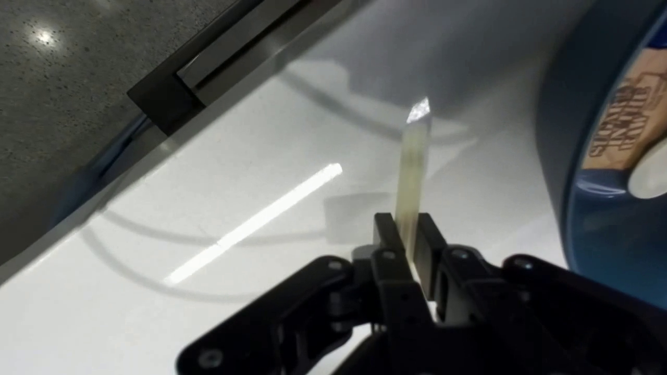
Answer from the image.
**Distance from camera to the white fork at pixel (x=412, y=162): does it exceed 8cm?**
yes

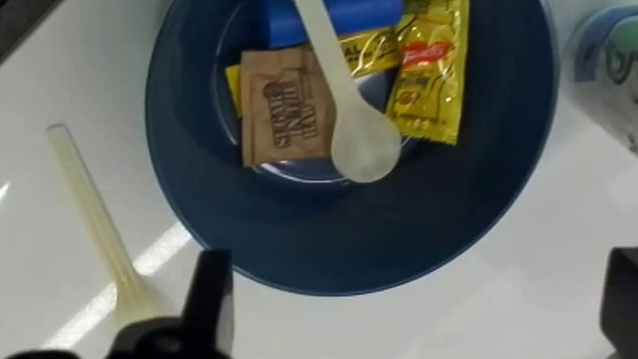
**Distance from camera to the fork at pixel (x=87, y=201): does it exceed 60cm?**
no

